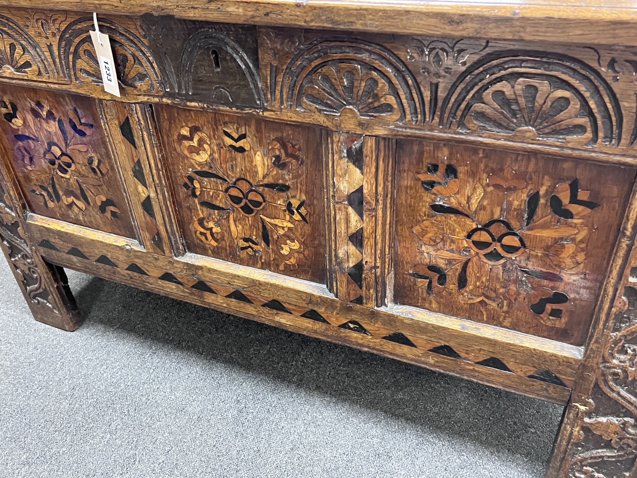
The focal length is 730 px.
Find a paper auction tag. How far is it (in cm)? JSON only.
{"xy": [105, 59], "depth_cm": 115.2}
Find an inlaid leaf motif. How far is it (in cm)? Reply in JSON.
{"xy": [553, 232], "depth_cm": 102.3}
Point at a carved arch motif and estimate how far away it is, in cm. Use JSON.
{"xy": [533, 99], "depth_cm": 93.3}
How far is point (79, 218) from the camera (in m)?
1.442
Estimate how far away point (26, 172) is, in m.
1.428
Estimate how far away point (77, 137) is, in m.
1.316
